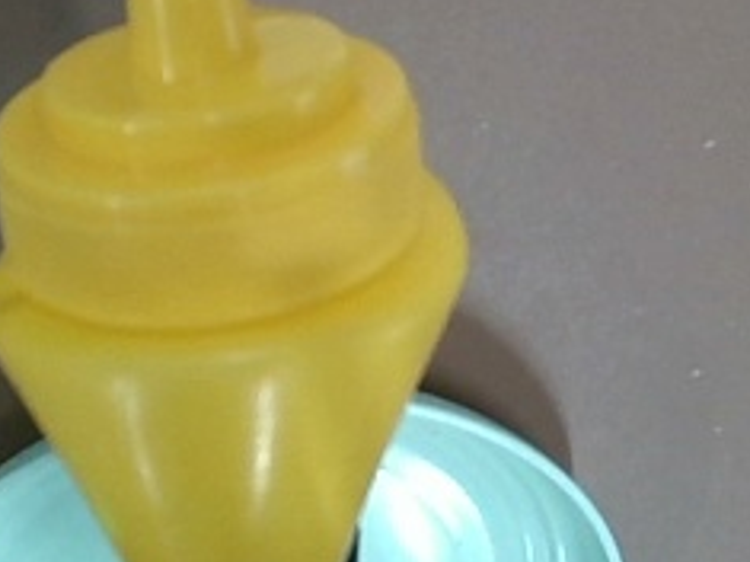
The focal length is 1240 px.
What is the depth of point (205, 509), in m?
0.097
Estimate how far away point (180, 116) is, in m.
0.092
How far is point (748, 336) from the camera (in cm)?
32.8
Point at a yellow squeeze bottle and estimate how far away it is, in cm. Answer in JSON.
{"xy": [234, 241], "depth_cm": 9.0}
